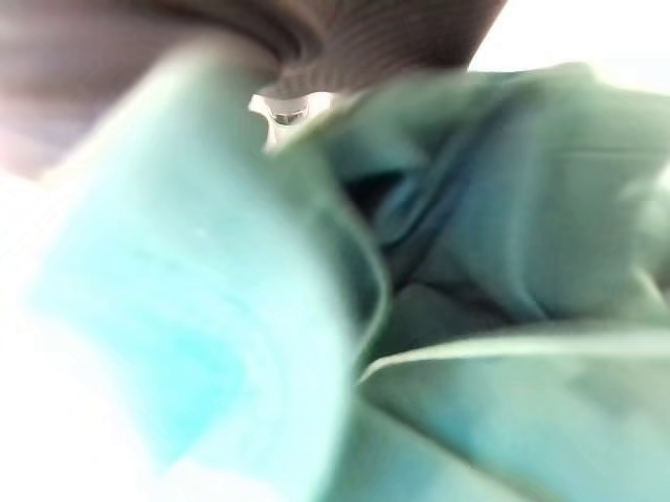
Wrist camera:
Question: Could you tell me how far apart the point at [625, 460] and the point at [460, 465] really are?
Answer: Looks like 0.065 m.

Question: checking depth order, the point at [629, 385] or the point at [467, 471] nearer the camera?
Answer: That would be the point at [467, 471].

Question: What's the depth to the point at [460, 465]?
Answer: Its depth is about 0.061 m.

